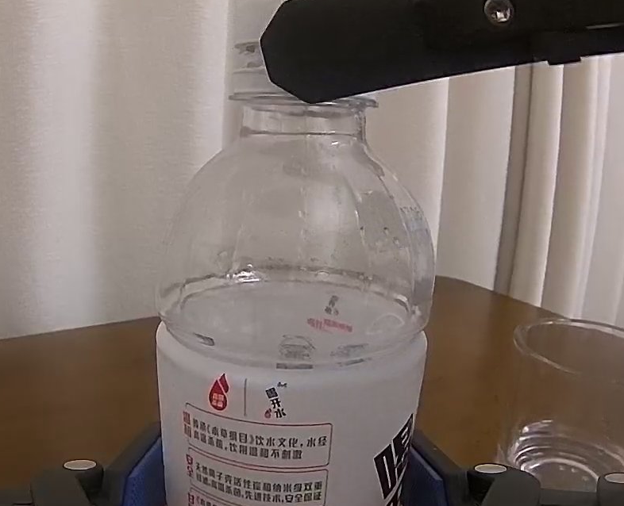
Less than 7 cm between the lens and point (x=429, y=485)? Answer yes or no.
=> no
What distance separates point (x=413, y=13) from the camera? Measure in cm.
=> approx. 8.5 cm
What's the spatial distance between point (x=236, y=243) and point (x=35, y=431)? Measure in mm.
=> approx. 242 mm
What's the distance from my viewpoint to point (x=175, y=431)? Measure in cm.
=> approx. 11.9 cm
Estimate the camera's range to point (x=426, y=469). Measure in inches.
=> approx. 4.6 in
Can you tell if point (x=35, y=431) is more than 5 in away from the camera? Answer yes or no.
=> yes
